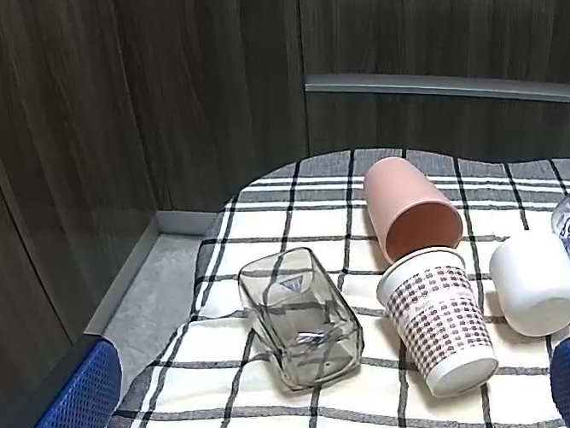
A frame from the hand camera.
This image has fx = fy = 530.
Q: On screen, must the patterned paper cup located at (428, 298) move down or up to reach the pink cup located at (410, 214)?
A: Up.
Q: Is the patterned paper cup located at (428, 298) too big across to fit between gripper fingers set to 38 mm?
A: Yes.
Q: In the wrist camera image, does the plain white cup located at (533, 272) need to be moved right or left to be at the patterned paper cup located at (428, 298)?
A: Left.
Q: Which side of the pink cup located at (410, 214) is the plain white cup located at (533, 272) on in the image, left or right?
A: Right.
